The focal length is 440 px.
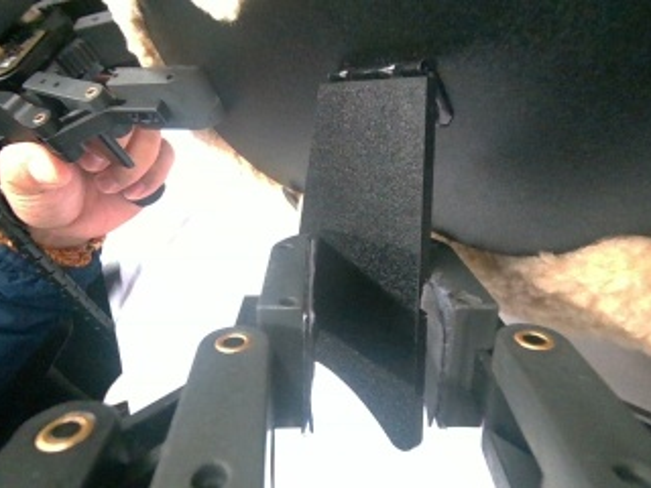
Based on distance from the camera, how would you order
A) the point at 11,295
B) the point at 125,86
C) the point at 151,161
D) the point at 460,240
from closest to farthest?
the point at 460,240, the point at 125,86, the point at 151,161, the point at 11,295

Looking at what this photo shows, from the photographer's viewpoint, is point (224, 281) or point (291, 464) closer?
point (291, 464)

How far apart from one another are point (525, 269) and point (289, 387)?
84mm

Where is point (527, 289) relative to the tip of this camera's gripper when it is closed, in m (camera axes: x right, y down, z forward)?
(0.048, 0.004, 0.010)

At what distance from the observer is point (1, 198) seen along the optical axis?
0.789 ft

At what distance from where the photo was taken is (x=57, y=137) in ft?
0.595

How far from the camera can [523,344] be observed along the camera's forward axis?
0.070 meters

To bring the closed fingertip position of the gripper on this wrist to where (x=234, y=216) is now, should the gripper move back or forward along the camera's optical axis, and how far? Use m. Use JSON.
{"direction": "forward", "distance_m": 0.151}

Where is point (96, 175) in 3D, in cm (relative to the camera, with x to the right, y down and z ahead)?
(-12.6, -3.8, 24.1)

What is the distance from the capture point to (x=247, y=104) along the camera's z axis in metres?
0.174

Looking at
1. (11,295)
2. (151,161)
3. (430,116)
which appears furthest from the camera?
(11,295)

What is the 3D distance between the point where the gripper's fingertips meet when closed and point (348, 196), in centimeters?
2.5

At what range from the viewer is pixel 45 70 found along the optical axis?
199mm

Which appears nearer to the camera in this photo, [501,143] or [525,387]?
[525,387]

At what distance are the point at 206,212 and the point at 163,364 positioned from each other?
0.103 metres

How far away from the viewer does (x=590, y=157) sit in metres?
0.098

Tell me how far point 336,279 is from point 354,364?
1.8 centimetres

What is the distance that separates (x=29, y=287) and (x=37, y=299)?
14 mm

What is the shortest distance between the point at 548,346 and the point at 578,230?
0.184 ft

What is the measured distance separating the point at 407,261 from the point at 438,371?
0.021 metres

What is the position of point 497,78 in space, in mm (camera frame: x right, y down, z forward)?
(38, -37, 99)

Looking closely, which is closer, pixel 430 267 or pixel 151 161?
pixel 430 267

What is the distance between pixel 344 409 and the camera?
14.9 cm

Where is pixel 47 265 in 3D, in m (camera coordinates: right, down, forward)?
(-0.168, 0.013, 0.263)

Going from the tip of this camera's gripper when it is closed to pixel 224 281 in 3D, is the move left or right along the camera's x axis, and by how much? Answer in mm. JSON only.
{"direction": "left", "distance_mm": 61}

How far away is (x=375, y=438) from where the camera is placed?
13.8cm

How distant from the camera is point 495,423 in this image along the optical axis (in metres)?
0.073
